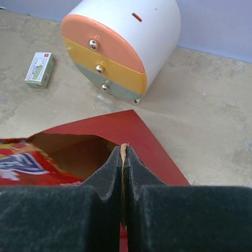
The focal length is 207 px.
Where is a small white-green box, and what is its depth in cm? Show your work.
Location: (40, 68)
Edges: (34, 87), (46, 52)
Apparent span = sqrt((46 - 34)**2 + (87 - 52)**2) = 37 px
Real span ~ 11.8 cm
Distance from the camera = focal length * real span / apparent span = 207 * 11.8 / 37 = 66.0 cm
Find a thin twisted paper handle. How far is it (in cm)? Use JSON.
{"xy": [122, 153], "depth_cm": 12.9}
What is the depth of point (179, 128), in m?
0.552
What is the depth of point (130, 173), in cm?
9.4
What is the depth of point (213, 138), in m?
0.536
